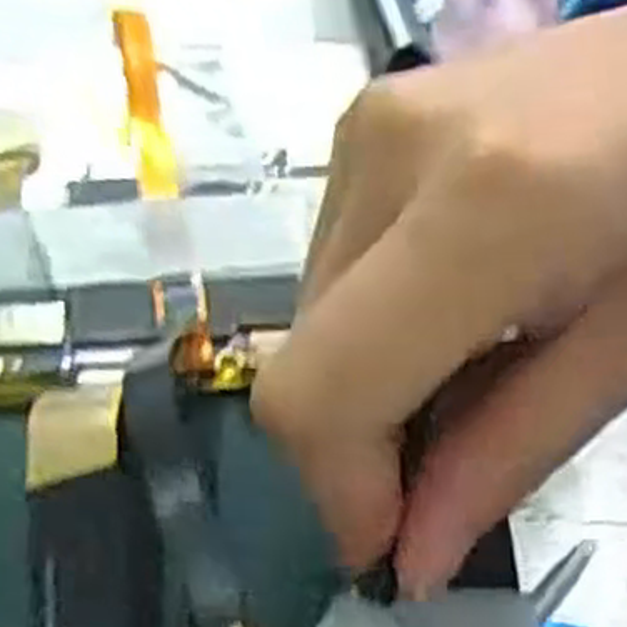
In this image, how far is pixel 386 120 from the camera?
17.6 cm

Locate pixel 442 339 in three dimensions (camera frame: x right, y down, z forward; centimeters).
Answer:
(1.7, 0.3, 16.1)

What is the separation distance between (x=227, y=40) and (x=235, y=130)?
0.03 m

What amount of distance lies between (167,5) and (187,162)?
0.166ft

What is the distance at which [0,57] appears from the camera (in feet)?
0.92

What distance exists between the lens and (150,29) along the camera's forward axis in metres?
0.29

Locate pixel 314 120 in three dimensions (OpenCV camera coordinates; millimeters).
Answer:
(0, -41, 271)

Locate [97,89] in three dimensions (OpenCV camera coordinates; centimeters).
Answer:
(-4.7, -4.8, 27.4)

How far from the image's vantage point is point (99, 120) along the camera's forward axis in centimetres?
26.8

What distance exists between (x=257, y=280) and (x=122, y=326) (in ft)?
0.09

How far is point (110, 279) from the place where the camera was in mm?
238

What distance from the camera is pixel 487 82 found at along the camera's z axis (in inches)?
7.03

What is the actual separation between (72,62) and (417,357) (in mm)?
152

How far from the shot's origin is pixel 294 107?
27.3 cm

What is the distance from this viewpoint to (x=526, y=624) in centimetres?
20.7

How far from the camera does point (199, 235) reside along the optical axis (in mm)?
247
